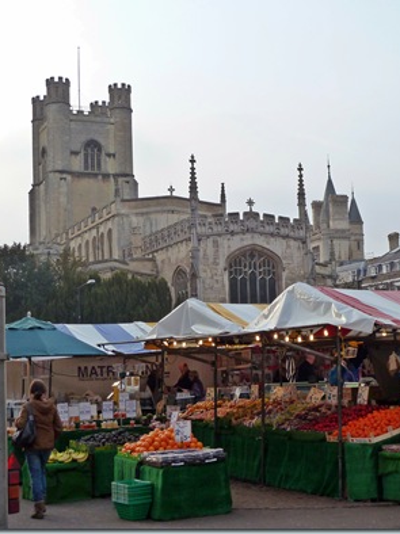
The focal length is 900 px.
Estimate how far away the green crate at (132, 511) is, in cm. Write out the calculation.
Endpoints: (114, 507), (151, 506)
Real span ≈ 40.2 cm
Span in pixels = √((151 - 114)² + (507 - 506)²) = 37 px
Depth = focal length × real span / span in pixels = 900 × 40.2 / 37 = 977.8 cm
